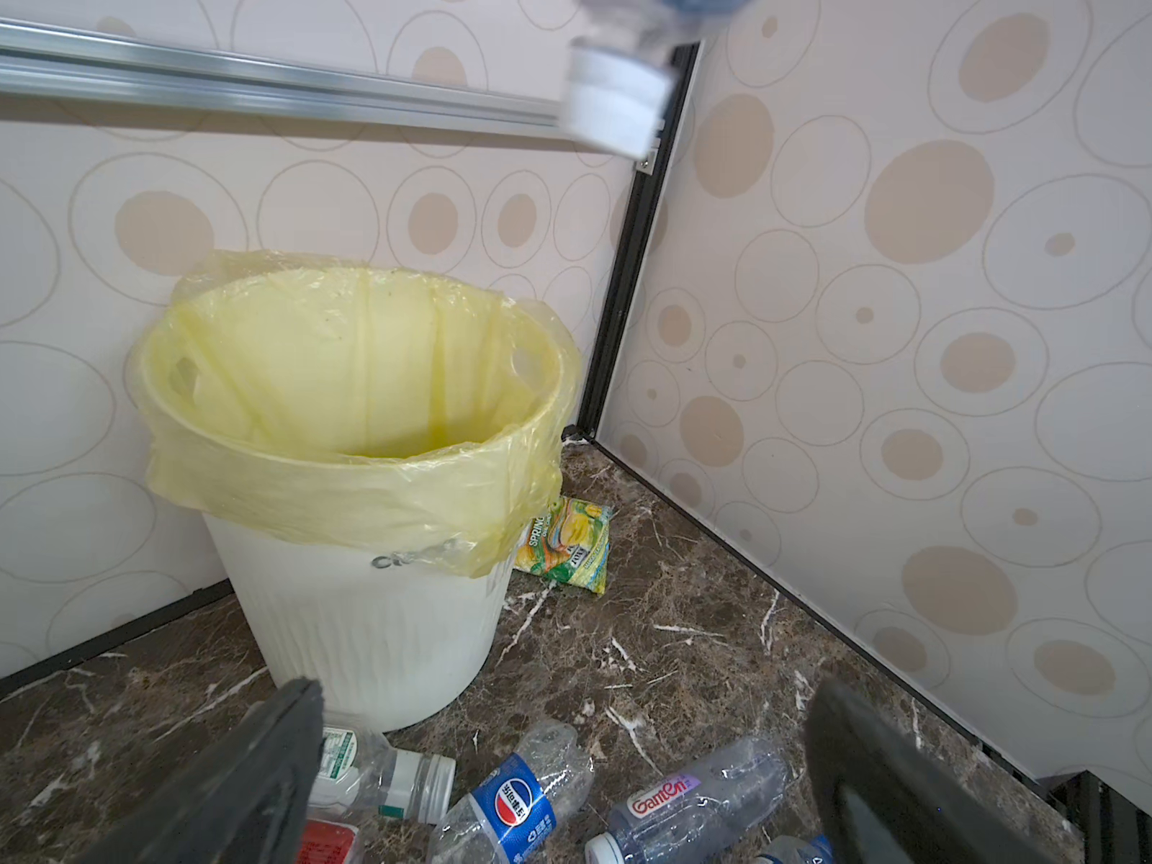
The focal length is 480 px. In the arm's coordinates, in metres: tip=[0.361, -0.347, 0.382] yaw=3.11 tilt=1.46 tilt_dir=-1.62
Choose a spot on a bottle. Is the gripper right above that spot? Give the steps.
Bottle: at (538, 784)
Spot straight below the gripper: below the image
Offset right in the image: about 0.039 m
Offset up in the image: about 0.114 m
Image right, in the arm's axes = (cos(yaw), sin(yaw)) = (cos(3.11), sin(3.11)) = (-1.000, 0.032)
Image up, in the arm's axes = (-sin(yaw), cos(yaw)) = (-0.032, -1.000)
Move = offset right * image right + offset up * image up = 0.039 * (-1.000, 0.032) + 0.114 * (-0.032, -1.000) = (-0.043, -0.113) m
Target = tip + move = (0.361, -0.347) + (-0.043, -0.113) = (0.318, -0.460) m
Distance to move = sqrt((-0.043)^2 + (-0.113)^2) = 0.121 m
Lined up (within 0.02 m)? 0.121 >= 0.02, so no
